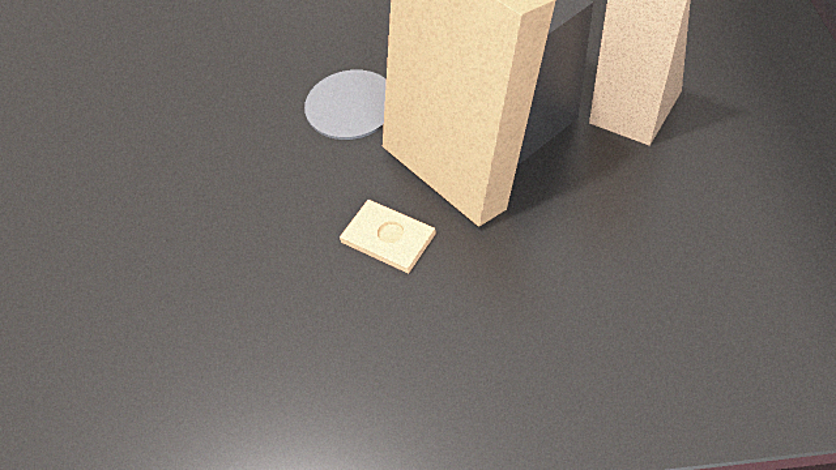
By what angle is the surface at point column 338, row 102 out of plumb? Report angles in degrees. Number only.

90

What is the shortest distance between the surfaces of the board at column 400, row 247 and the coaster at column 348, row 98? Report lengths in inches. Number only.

3.5

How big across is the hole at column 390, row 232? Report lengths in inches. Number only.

1.0

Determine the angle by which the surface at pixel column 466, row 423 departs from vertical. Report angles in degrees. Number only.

90

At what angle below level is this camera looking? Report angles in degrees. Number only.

55

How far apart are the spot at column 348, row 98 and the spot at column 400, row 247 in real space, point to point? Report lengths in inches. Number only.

8.2

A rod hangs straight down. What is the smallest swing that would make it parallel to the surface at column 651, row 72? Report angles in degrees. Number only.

0

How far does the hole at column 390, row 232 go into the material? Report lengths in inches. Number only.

0.2

